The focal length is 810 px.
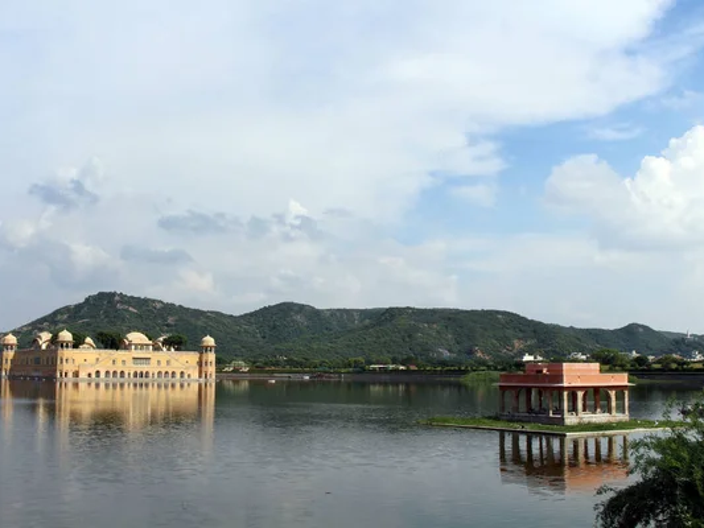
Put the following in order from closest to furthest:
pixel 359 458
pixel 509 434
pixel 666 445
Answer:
1. pixel 666 445
2. pixel 359 458
3. pixel 509 434

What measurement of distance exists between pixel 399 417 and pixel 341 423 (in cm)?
640

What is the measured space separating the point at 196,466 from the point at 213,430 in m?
16.0

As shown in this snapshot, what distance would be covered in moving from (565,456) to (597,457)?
60.0 inches

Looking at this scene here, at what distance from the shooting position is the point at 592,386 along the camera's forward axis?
5373 centimetres

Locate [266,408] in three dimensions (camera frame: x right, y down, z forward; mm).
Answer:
(-7942, 13380, 75295)

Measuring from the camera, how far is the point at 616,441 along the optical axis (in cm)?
4654

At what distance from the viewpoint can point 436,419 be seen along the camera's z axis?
57190mm

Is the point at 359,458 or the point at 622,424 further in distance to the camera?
the point at 622,424

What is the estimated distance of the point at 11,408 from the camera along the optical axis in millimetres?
71001

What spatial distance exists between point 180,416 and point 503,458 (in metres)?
32.6

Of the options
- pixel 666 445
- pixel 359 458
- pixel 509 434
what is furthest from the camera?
pixel 509 434

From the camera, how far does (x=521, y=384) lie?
180 feet

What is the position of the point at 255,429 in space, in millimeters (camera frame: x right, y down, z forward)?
(-6494, 11164, 54809)

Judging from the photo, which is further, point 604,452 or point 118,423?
point 118,423

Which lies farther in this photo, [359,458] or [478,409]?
[478,409]

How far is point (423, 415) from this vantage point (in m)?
67.7

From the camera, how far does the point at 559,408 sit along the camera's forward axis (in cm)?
5293

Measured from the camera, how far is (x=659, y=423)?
52.4 meters

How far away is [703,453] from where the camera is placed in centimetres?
1942

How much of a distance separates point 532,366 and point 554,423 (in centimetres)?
498

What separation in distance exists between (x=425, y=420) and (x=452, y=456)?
17.9m

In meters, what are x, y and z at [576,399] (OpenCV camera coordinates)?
(14.87, 8.97, 54.13)
